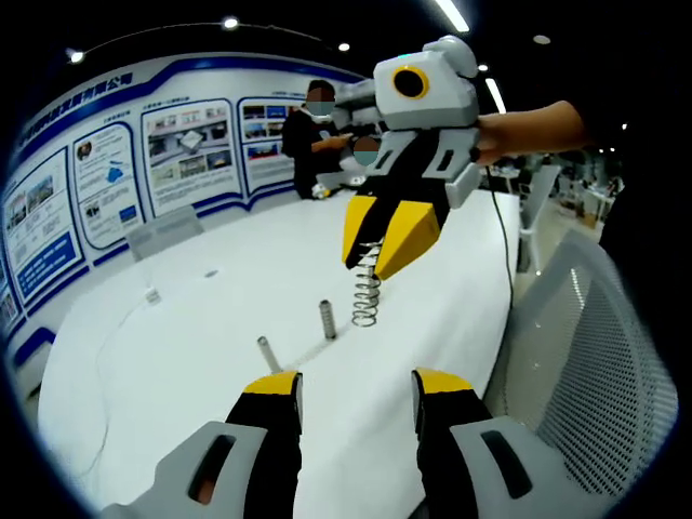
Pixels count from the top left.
> What depth would a depth sensor at the camera report for the surface at x=384, y=97 (centimetres)? A rough figure will do. Write numbers in words.
fourteen centimetres
> Determine the additional camera distance of the surface at x=183, y=168 over the surface at x=337, y=378. Give it in centimetres. A rough figure will do. Write numbers in words.
one hundred twenty-nine centimetres
> Depth of the surface at x=269, y=310 from the viewer (centimetres)? A rough figure will do. Write numbers in words.
thirty-six centimetres
> How far into the scene is the surface at x=385, y=361, counting from the camera (centimetres)? A rough figure will do. Write numbers in words.
twenty-five centimetres
